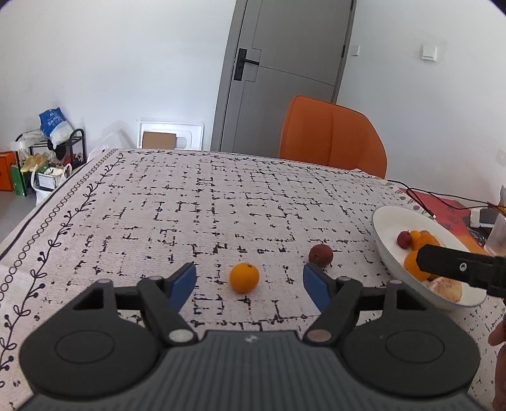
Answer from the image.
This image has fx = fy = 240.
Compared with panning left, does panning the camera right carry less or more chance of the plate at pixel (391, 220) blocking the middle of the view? More
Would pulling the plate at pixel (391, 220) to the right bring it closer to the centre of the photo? No
